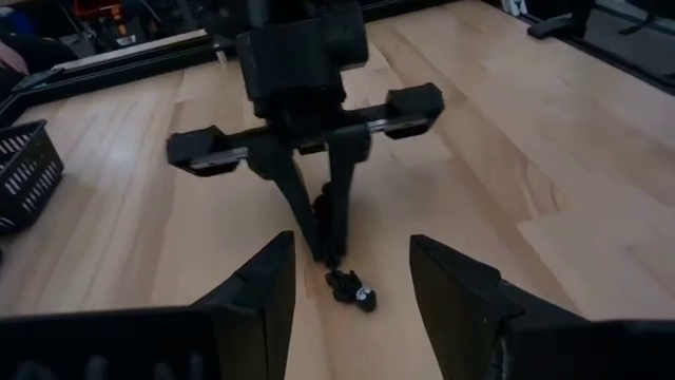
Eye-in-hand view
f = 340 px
Which way must you shift to be aligned with the black basket seen at [32, 165]: left or right?
Answer:
Left!
Would the gripper still be short of the black basket seen at [32, 165] after advancing 8.6 cm in the direction it points? Reply YES or NO.
Answer:
YES
